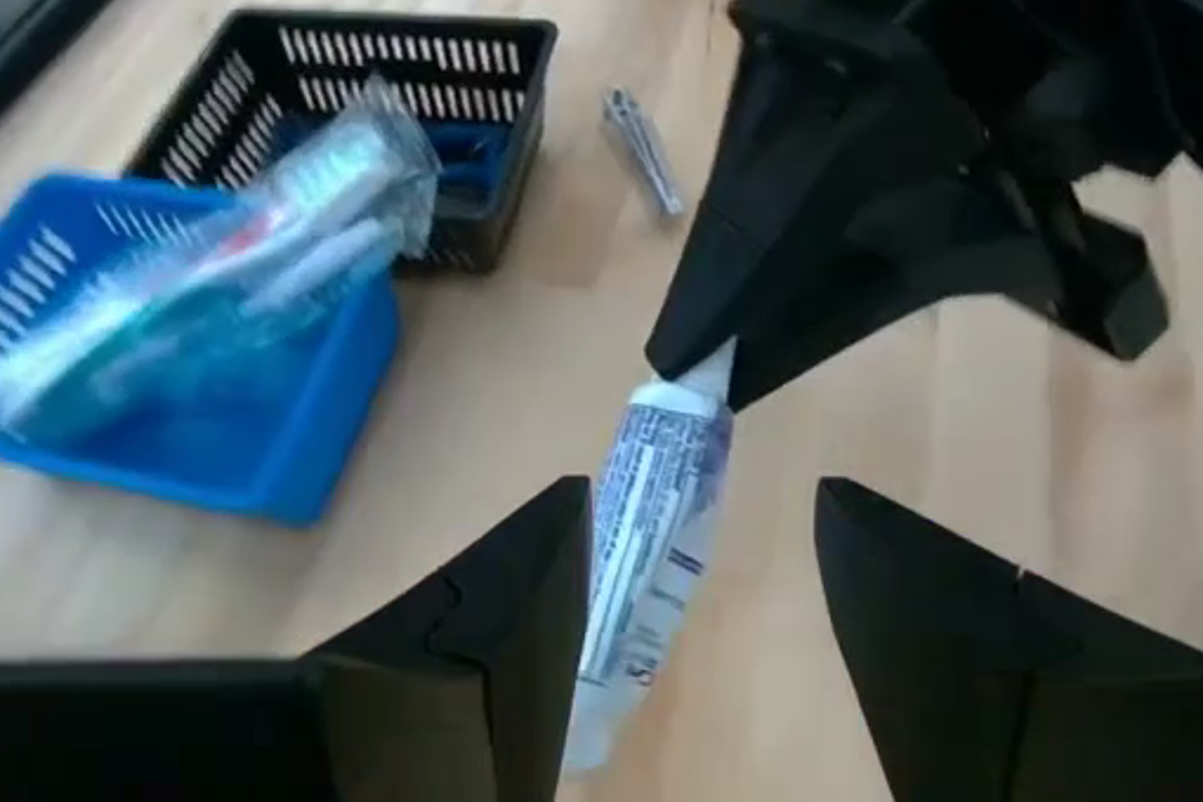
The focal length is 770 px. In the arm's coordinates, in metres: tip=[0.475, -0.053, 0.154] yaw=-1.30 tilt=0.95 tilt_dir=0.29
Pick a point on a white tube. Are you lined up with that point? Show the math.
White tube: at (666, 463)
Spot straight below the gripper: (686, 726)
Offset right in the image ≈ -0.006 m
Offset up in the image ≈ 0.029 m
Image right, in the arm's axes = (cos(yaw), sin(yaw)) = (cos(-1.30), sin(-1.30)) = (0.267, -0.964)
Image up, in the arm's axes = (-sin(yaw), cos(yaw)) = (0.964, 0.267)
Move = offset right × image right + offset up × image up = -0.006 × (0.267, -0.964) + 0.029 × (0.964, 0.267) = (0.026, 0.014) m
Goal = tip + move = (0.475, -0.053) + (0.026, 0.014) = (0.501, -0.039) m
Distance to move = √(0.026² + 0.014²) = 0.030 m
Lined up (within 0.02 m)? 0.030 ≥ 0.02, so no
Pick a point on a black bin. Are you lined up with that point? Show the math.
Black bin: at (288, 60)
Spot straight below the gripper: (686, 726)
Offset right in the image ≈ -0.179 m
Offset up in the image ≈ 0.280 m
Image right, in the arm's axes = (cos(yaw), sin(yaw)) = (cos(-1.30), sin(-1.30)) = (0.267, -0.964)
Image up, in the arm's axes = (-sin(yaw), cos(yaw)) = (0.964, 0.267)
Move = offset right × image right + offset up × image up = -0.179 × (0.267, -0.964) + 0.280 × (0.964, 0.267) = (0.222, 0.247) m
Goal = tip + move = (0.475, -0.053) + (0.222, 0.247) = (0.697, 0.194) m
Distance to move = √(0.222² + 0.247²) = 0.332 m
Lined up (within 0.02 m)? 0.332 ≥ 0.02, so no
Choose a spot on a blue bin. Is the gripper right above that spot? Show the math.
Blue bin: at (185, 449)
Spot straight below the gripper: (686, 726)
Offset right in the image ≈ -0.188 m
Offset up in the image ≈ 0.097 m
Image right, in the arm's axes = (cos(yaw), sin(yaw)) = (cos(-1.30), sin(-1.30)) = (0.267, -0.964)
Image up, in the arm's axes = (-sin(yaw), cos(yaw)) = (0.964, 0.267)
Move = offset right × image right + offset up × image up = -0.188 × (0.267, -0.964) + 0.097 × (0.964, 0.267) = (0.043, 0.207) m
Goal = tip + move = (0.475, -0.053) + (0.043, 0.207) = (0.518, 0.154) m
Distance to move = √(0.043² + 0.207²) = 0.211 m
Lined up (within 0.02 m)? 0.211 ≥ 0.02, so no
